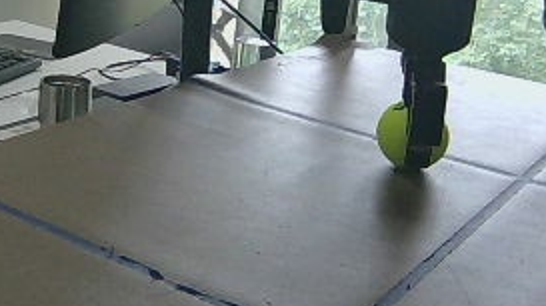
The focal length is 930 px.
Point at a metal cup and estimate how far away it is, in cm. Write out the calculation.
Position in the image: (63, 95)
Opposite edges: (39, 100), (91, 100)
Size in the image = 91 − 39 = 52 px
Physical size ≈ 5.6 cm
Depth = focal length × physical size ÷ size in the image = 930 × 5.6 ÷ 52 = 100.2 cm
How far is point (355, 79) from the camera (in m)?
1.202
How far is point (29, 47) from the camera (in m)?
1.607
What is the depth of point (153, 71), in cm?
154.1
